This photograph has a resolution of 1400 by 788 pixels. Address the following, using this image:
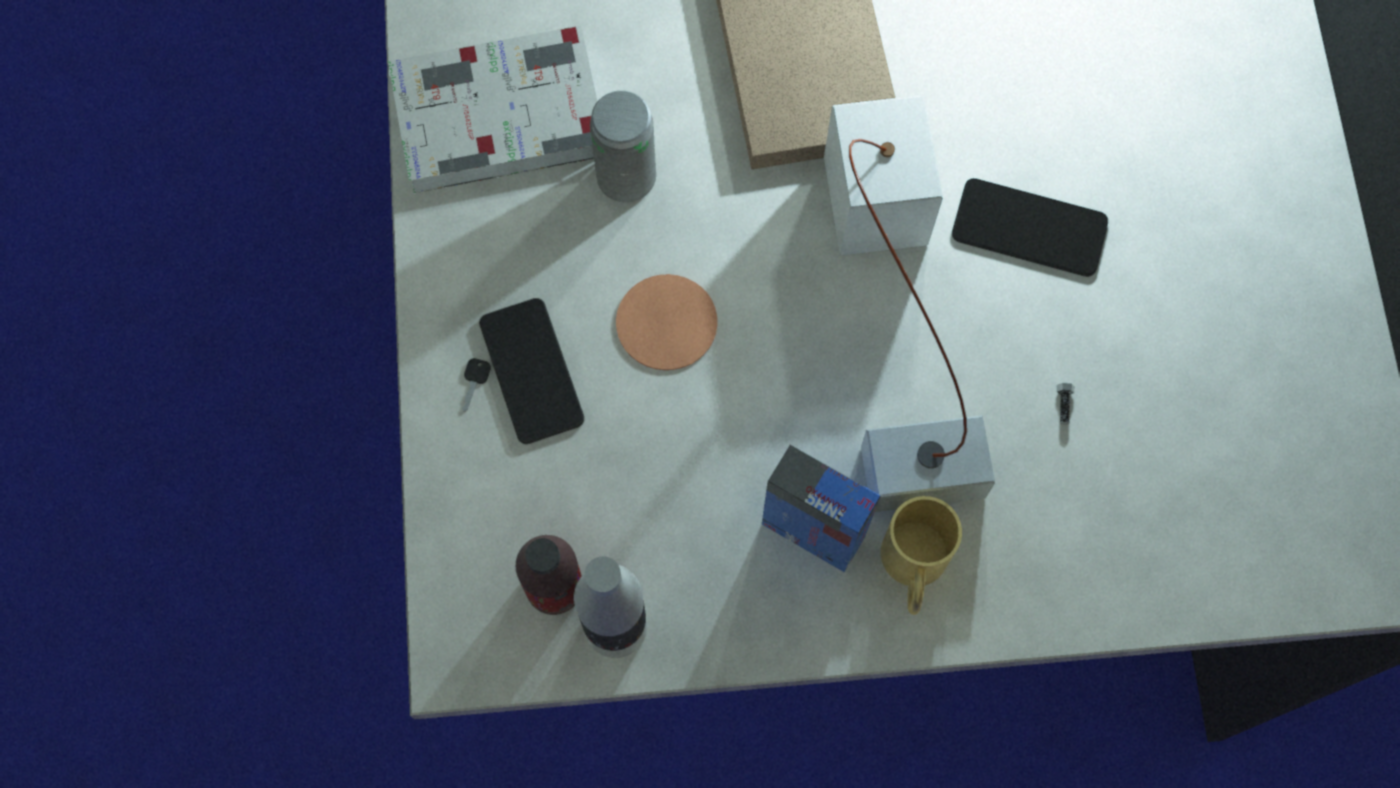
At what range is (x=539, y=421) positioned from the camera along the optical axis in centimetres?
168.6

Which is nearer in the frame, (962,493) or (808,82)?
(962,493)

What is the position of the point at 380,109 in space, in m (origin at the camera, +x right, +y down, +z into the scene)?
(-0.511, -0.455, 2.748)

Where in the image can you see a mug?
(921, 541)

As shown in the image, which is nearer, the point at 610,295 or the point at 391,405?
the point at 610,295

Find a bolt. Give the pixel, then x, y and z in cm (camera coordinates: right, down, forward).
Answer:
[1065, 401], at (35.9, 0.7, 168.8)

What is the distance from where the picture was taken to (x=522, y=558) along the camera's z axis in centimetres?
154.3

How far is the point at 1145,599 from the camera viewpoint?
1.639 m

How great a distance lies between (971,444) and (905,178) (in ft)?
0.862

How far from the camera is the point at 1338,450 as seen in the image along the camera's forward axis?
1.685 meters

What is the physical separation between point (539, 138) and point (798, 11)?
1.003 feet

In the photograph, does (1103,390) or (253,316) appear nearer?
(1103,390)

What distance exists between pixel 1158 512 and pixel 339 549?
4.268 feet

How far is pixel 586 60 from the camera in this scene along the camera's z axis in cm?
178.6

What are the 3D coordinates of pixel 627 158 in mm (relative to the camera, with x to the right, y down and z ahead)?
(-70, -229, 1668)

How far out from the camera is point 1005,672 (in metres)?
2.464

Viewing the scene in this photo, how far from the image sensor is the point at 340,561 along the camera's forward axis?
251.5 cm

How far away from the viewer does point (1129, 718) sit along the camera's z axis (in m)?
2.443

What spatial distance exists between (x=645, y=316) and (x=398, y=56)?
0.398 m
